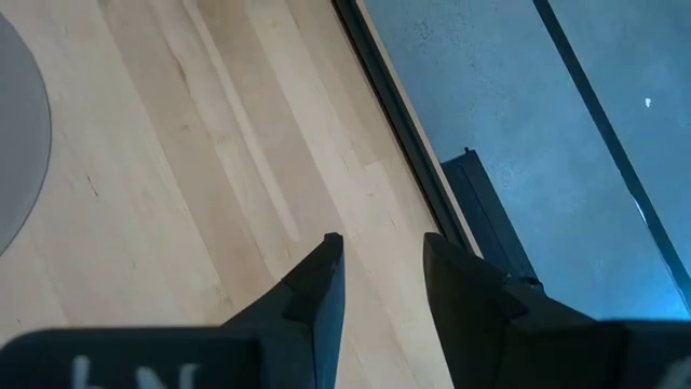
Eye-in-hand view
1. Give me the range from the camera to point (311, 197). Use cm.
It's 39.1 cm away.
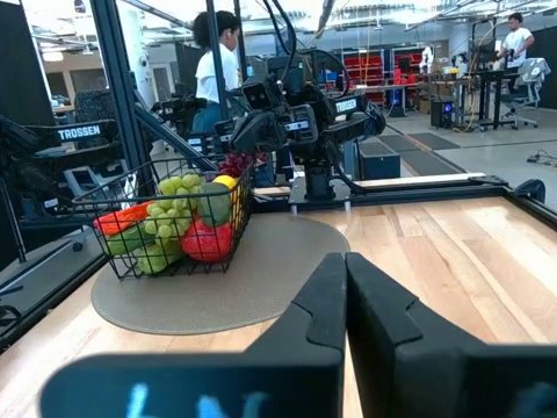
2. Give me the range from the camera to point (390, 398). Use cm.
It's 6.5 cm away.
